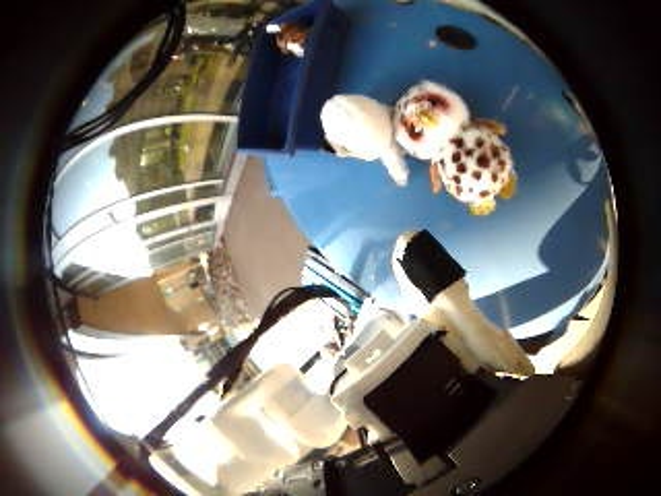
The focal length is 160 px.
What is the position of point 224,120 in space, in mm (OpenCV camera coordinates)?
(-1067, -1264, 1126)

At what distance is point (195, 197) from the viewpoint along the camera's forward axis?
77.48 inches

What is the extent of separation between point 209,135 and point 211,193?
3.660 feet

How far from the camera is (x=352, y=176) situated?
26.9 centimetres

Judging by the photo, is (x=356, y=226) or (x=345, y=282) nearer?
(x=356, y=226)

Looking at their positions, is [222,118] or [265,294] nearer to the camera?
[222,118]

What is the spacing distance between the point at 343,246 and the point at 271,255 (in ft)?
6.26

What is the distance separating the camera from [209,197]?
7.022 feet

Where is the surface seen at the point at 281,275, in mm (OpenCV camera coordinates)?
(-623, 427, 2035)

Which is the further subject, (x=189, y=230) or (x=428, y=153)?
(x=189, y=230)

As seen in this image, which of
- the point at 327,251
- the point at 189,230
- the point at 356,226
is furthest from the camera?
the point at 189,230

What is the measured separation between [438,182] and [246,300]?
4.62 meters

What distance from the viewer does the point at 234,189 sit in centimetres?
223.5

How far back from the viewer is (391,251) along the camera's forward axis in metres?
0.27

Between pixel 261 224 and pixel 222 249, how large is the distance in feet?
8.65

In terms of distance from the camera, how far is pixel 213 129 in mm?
1213

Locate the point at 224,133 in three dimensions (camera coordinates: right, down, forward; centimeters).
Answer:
(-121.2, -129.2, 134.9)

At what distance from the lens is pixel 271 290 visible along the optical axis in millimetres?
2431

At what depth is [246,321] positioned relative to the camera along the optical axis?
451.8 cm

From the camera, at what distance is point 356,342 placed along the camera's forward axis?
303 millimetres

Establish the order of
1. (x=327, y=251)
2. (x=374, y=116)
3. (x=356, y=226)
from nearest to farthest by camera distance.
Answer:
(x=374, y=116), (x=356, y=226), (x=327, y=251)

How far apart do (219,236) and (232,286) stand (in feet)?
4.95

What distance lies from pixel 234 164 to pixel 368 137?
230.6 cm
